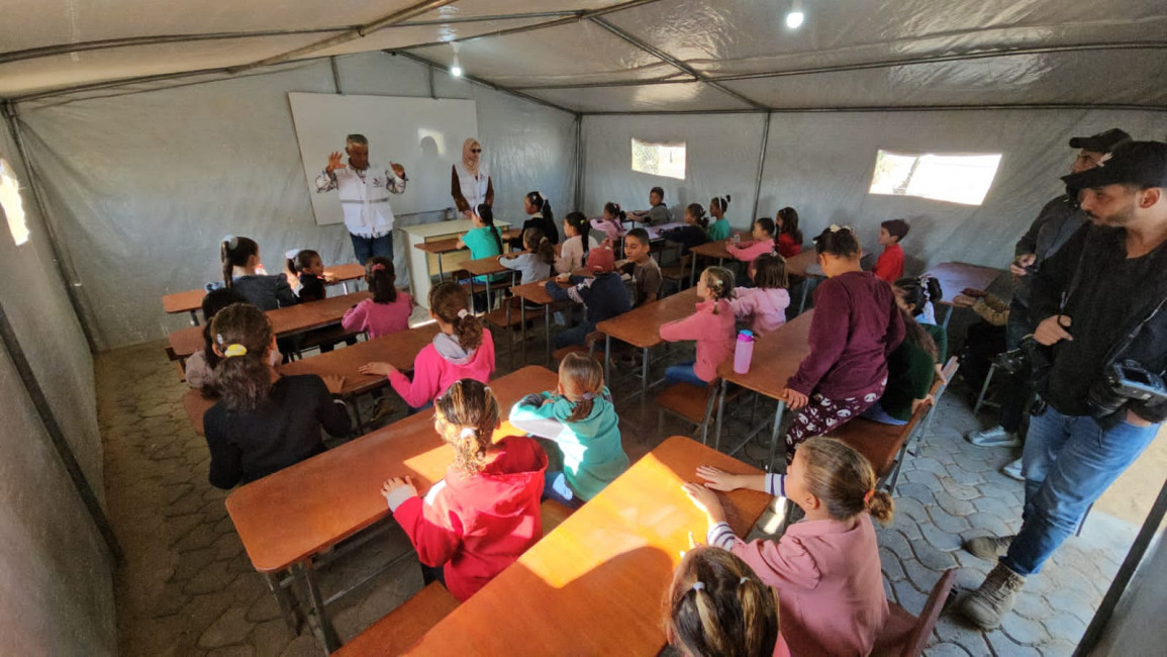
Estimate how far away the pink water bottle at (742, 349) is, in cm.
229.9
